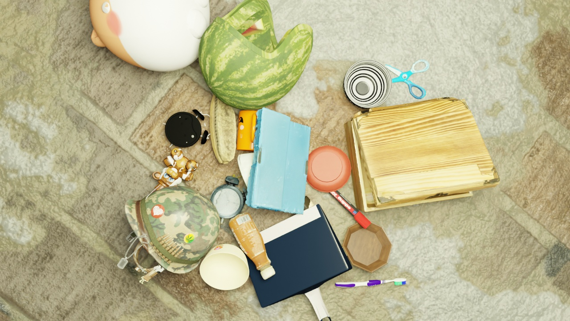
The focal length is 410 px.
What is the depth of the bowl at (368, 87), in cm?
104.4
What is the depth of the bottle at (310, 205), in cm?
104.2
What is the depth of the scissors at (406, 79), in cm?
107.8
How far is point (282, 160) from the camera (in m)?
0.958
